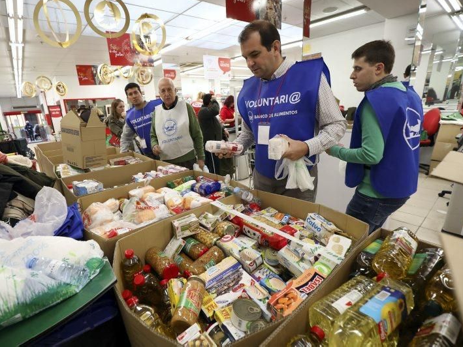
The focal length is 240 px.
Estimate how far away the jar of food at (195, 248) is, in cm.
122.4
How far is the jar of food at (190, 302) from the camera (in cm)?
83.2
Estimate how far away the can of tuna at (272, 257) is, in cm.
113.0
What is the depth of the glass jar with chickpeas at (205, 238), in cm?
127.6
